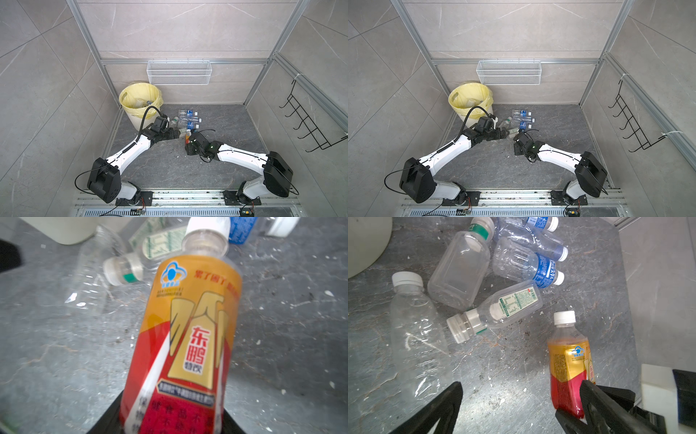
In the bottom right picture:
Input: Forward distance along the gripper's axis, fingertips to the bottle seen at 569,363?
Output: Roughly 0.055 m.
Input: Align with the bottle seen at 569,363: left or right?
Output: Right.
